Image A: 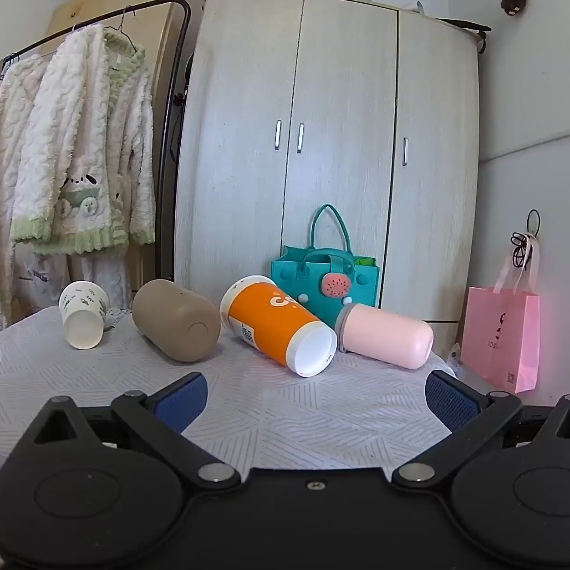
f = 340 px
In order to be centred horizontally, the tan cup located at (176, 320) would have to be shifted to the right.
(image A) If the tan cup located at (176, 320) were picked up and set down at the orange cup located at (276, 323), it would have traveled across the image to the right.
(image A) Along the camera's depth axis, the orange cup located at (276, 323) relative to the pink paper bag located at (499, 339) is closer.
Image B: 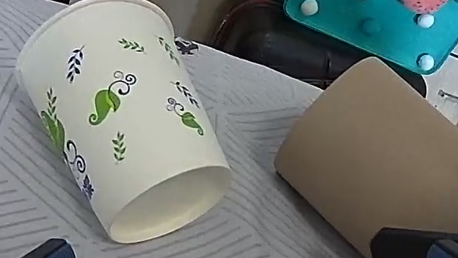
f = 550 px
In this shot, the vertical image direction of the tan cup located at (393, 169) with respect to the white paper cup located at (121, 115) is down.
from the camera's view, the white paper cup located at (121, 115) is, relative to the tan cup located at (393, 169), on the left.
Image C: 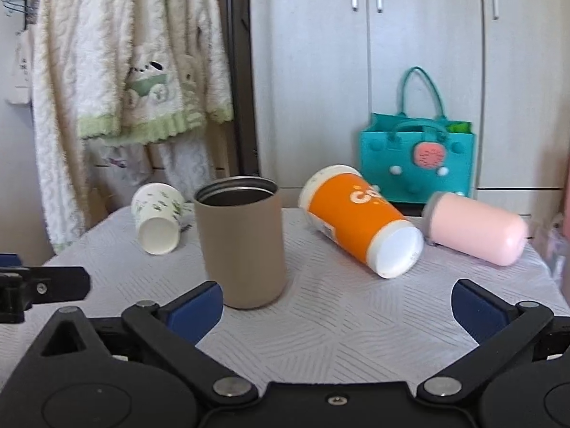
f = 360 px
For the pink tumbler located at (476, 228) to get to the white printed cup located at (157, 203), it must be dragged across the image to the left.
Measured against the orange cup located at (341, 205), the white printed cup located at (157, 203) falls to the left in the image.
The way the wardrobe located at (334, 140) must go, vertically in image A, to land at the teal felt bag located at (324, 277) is down.
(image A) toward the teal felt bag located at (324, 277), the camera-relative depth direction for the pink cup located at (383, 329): farther
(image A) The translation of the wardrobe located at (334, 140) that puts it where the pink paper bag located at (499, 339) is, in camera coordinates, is 18.5 inches right, 25.1 inches down and 6.0 inches back.
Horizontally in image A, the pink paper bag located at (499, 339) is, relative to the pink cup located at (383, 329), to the right.
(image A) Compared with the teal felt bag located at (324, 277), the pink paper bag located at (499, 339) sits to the right in the photo.
